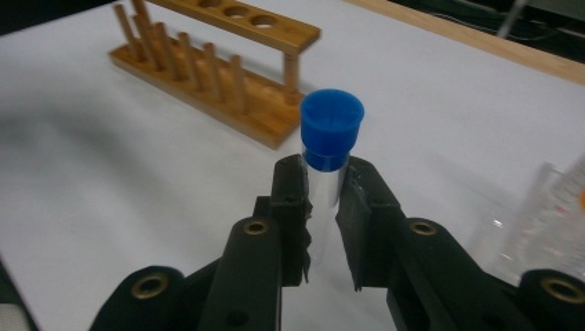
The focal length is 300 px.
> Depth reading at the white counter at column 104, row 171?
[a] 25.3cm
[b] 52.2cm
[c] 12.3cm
a
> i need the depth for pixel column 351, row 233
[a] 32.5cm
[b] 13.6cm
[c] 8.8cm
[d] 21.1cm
c
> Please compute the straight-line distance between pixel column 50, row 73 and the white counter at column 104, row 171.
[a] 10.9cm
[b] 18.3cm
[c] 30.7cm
b
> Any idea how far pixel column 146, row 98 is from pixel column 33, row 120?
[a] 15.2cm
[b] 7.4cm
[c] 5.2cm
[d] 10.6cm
d
